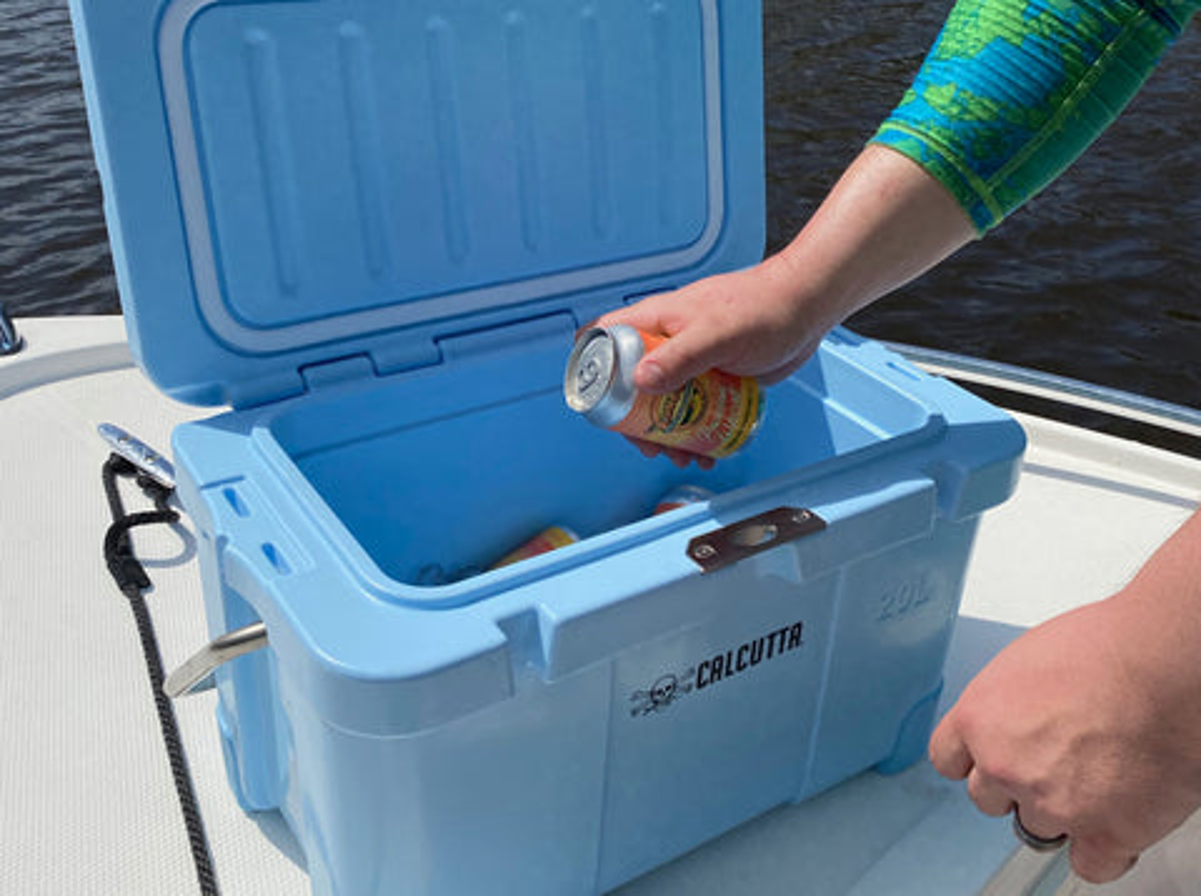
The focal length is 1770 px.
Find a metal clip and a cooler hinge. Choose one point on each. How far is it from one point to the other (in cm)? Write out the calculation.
Metal clip: pixel (751, 536), depth: about 98.4 cm
Cooler hinge: pixel (336, 371), depth: about 113.7 cm
Gap in the image plane: about 27.2 cm
Depth gap = 113.7 - 98.4 = 15.3 cm
Distance = sqrt(gap in the image plane^2 + depth gap^2) = sqrt(27.2^2 + 15.3^2) = 31.2 cm
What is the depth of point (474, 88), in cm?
114.2
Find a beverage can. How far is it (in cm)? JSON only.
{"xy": [659, 416], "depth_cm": 105.2}
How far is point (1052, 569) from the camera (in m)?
1.399
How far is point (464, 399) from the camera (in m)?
1.191
